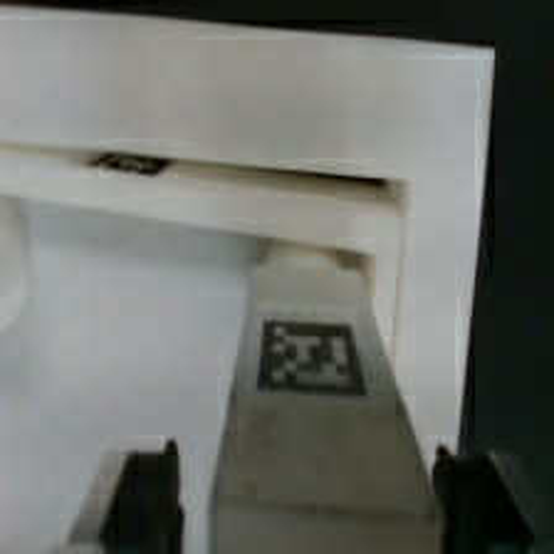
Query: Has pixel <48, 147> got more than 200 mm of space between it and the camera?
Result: No.
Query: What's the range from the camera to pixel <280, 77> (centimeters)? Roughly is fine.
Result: 10
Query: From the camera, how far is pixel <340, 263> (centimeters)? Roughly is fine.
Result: 11
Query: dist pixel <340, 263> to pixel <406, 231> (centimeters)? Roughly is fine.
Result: 2
